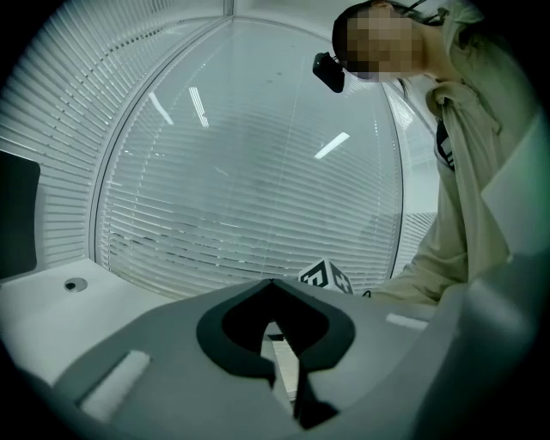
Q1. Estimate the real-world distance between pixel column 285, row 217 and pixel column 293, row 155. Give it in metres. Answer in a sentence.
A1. Measured point to point, pixel column 285, row 217 and pixel column 293, row 155 are 0.177 metres apart.

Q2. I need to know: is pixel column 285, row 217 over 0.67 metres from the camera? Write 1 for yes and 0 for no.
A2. 0

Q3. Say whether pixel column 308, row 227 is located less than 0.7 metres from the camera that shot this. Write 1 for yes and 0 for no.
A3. 1

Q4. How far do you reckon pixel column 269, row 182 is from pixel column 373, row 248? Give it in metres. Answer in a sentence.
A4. Measured point to point, pixel column 269, row 182 and pixel column 373, row 248 are 0.438 metres apart.

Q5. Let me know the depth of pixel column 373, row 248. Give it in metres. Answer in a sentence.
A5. Pixel column 373, row 248 has a depth from the camera of 0.409 metres.

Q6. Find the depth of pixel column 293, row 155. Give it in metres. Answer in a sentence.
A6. By my estimate, pixel column 293, row 155 is 0.344 metres from the camera.

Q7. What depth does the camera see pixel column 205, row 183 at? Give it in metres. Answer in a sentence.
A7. From where the picture was taken, pixel column 205, row 183 is about 0.301 metres away.

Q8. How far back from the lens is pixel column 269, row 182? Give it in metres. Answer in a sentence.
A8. The camera is separated from pixel column 269, row 182 by 0.332 metres.

